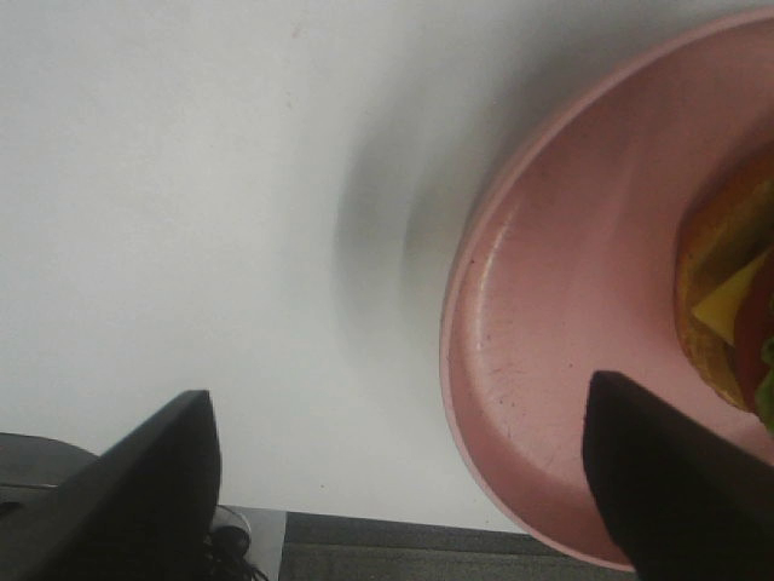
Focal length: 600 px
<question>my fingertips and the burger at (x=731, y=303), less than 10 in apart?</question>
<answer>yep</answer>
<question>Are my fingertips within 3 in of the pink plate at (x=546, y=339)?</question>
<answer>nope</answer>
